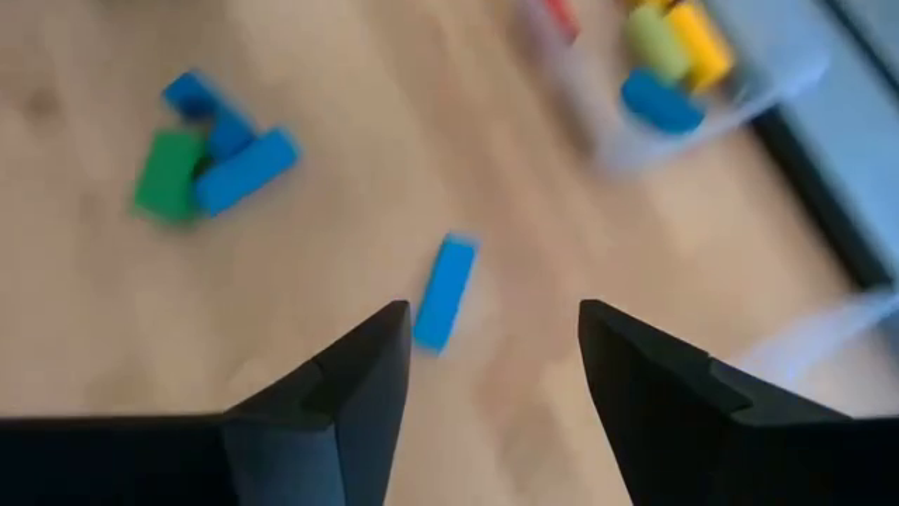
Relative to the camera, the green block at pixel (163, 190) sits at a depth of 0.299 metres.
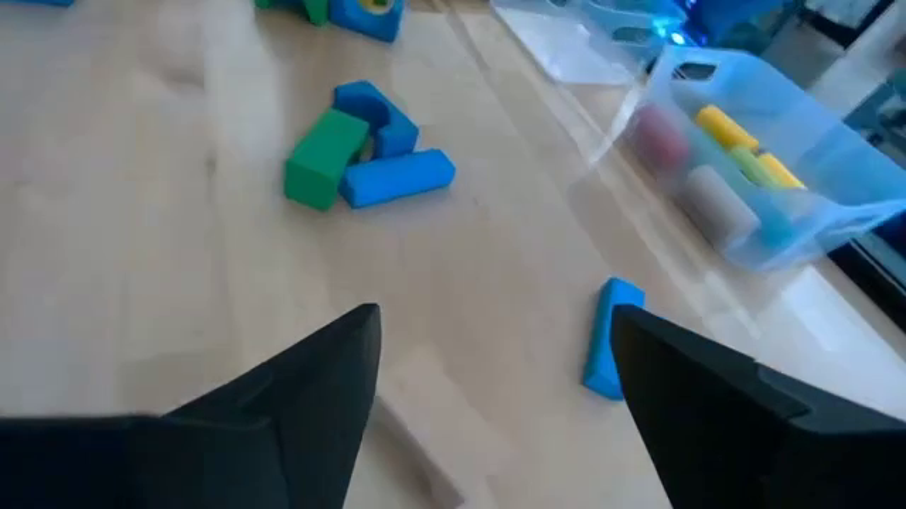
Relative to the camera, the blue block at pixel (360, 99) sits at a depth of 0.314 metres.
